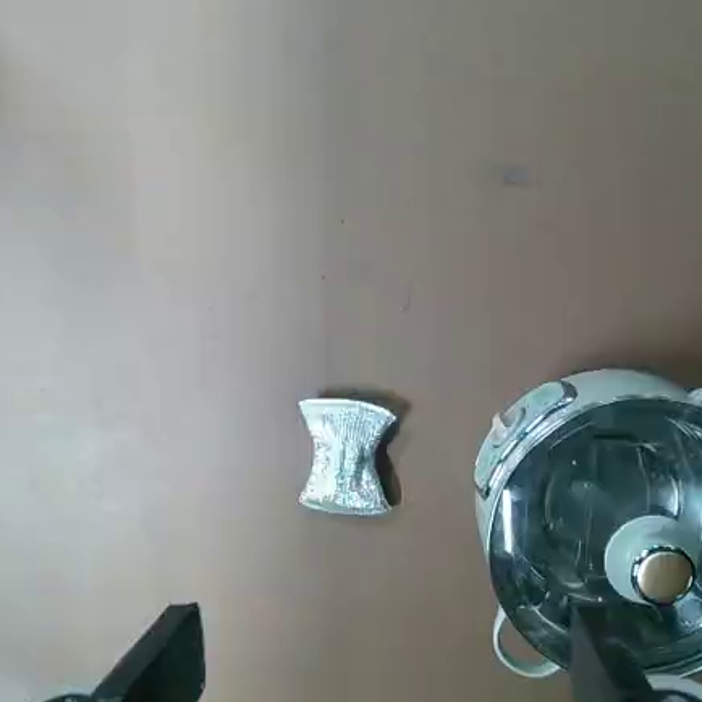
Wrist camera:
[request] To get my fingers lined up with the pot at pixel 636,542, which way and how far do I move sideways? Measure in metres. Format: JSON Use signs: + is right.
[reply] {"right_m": 0.157}
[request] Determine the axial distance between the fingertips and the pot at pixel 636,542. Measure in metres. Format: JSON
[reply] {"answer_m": 0.284}
